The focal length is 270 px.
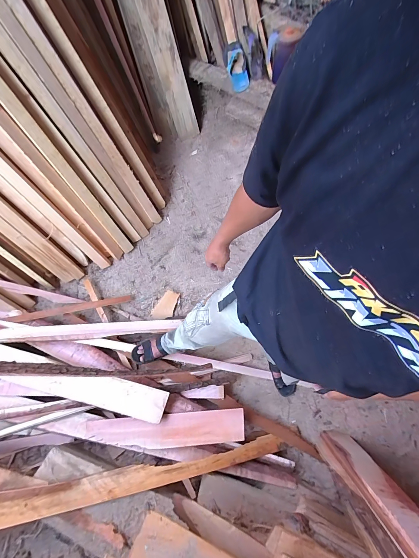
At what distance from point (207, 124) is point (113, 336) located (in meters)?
1.424

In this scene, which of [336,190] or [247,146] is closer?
[336,190]

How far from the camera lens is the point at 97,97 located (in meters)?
1.128

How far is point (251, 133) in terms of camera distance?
5.495ft

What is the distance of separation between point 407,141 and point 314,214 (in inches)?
3.03

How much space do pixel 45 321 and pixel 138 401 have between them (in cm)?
61.1

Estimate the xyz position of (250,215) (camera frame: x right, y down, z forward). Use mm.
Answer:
(79, -123, 514)

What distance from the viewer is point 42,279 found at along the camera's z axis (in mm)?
1345

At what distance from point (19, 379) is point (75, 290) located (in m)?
0.473

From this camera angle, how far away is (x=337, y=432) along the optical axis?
123.5cm

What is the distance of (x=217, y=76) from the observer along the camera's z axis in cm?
152.9

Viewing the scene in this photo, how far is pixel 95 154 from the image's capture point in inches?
47.40

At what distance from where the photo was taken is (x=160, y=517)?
79.0cm

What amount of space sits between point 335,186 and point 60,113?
1.234 m

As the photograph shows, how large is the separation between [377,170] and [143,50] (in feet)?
5.476

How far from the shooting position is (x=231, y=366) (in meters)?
1.282

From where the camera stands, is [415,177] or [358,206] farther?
[358,206]

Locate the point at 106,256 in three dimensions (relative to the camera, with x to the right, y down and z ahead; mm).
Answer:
(-544, -120, 1403)

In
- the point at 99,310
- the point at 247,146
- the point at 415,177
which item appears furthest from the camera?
the point at 247,146

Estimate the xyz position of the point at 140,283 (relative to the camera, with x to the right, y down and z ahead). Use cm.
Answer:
(-36.9, 2.4, 141.5)

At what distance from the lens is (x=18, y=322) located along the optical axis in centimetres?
123.7

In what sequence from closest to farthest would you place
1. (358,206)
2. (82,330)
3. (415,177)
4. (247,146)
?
(415,177) < (358,206) < (82,330) < (247,146)
